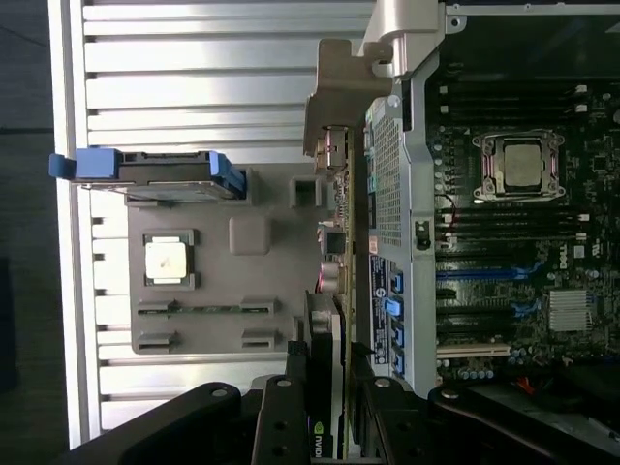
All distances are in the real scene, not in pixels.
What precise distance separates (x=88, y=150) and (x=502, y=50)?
1.134 feet

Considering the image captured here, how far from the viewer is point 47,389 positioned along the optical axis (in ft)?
4.340

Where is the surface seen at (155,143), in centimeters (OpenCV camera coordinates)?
(-17.0, -10.3, 42.0)

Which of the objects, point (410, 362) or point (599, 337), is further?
point (599, 337)

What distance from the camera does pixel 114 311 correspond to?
1.393 ft

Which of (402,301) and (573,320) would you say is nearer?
(402,301)

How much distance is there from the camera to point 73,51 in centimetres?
41.4

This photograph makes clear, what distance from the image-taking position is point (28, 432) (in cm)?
132.7

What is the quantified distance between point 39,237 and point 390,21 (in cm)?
146.3

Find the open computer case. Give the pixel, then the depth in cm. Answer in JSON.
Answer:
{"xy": [411, 194], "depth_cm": 25.9}

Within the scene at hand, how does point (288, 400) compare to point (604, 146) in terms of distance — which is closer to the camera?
point (288, 400)

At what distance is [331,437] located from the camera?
131 millimetres

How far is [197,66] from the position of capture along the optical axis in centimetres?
41.7

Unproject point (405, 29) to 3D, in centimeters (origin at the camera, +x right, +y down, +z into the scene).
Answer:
(6.5, -14.0, 25.6)

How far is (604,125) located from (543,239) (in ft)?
0.465

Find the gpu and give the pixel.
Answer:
(335, 242)

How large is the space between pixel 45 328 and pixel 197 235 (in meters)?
1.252

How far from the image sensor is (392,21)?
0.846 feet

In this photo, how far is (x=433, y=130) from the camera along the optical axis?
40.6 centimetres
